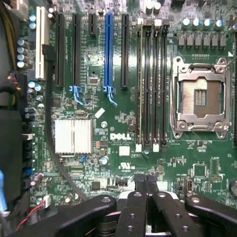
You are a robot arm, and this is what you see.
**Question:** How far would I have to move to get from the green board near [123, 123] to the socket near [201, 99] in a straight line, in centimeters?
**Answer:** 10.2 cm

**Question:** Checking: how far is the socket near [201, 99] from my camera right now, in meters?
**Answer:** 0.237 m

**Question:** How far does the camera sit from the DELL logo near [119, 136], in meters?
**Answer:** 0.247 m

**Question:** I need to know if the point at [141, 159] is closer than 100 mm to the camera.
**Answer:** no

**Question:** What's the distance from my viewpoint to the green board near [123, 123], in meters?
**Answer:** 0.247 m

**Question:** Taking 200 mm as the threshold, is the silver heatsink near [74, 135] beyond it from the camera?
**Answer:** yes

